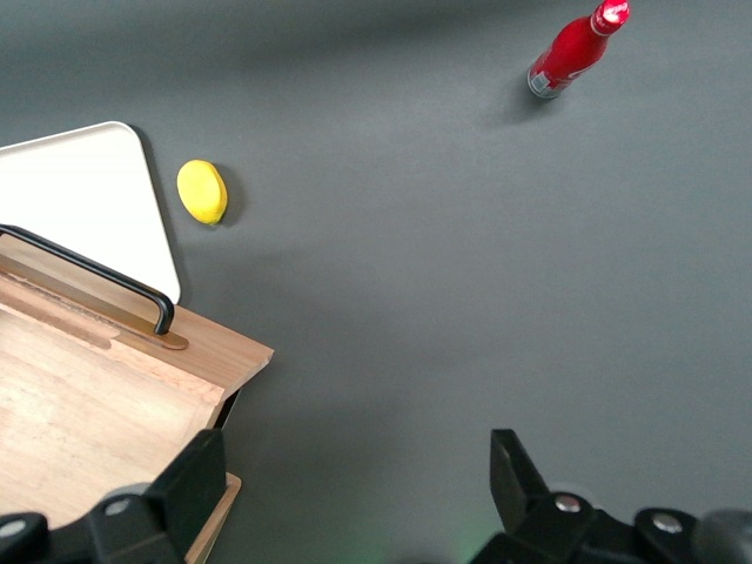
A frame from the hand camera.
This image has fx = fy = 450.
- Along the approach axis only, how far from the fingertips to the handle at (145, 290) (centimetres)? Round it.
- The handle at (145, 290): 18 cm.
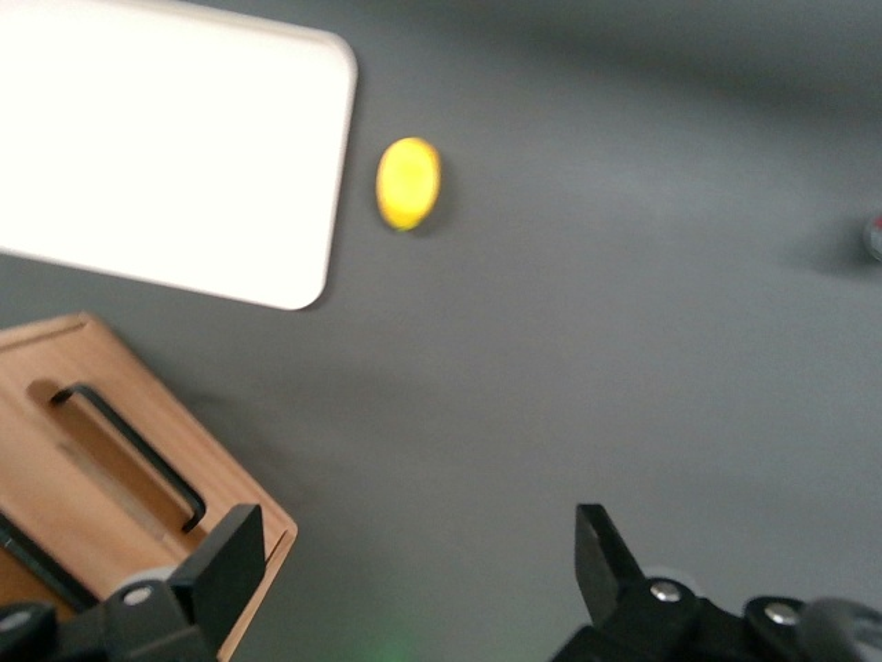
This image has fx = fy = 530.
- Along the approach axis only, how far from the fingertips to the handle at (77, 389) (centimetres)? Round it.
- The handle at (77, 389): 31 cm.
